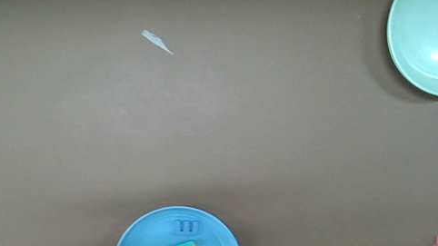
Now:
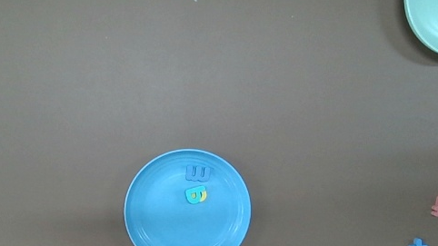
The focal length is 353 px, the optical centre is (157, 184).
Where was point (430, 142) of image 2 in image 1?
[426, 181]
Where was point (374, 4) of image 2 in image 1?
[357, 44]
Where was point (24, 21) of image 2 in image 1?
[0, 86]
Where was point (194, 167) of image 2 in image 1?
[182, 222]
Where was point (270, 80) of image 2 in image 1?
[254, 128]
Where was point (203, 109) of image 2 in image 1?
[186, 162]
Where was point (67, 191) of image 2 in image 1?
out of view
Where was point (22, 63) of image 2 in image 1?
[0, 127]
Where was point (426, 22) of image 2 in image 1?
[412, 60]
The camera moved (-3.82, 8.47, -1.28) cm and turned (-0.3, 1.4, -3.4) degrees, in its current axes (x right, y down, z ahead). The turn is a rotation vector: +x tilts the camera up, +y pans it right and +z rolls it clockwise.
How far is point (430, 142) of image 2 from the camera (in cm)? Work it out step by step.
In image 1: (426, 181)
Lens distortion: small
Without the rotation = (426, 181) rotated by (0.3, -1.4, 3.4) degrees = (412, 195)
Shift in y = 195 - 142 = 53 px
Pixels from centre = 195 - 184 = 11 px
Depth = (focal length * move down - pixels from centre * move ahead) / shift = (353 * 8.47 - 11 * (-1.28)) / 53 = (2989.91 - (-14.08)) / 53 = 3003.99 / 53 = 56.7 cm
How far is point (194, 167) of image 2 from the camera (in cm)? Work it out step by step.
In image 1: (182, 222)
Lens distortion: small
Without the rotation = (182, 222) rotated by (0.3, -1.4, 3.4) degrees = (171, 221)
Shift in y = 221 - 167 = 54 px
Pixels from centre = 221 - 184 = 37 px
Depth = (focal length * move down - pixels from centre * move ahead) / shift = (353 * 8.47 - 37 * (-1.28)) / 54 = (2989.91 - (-47.36)) / 54 = 3037.27 / 54 = 56.2 cm
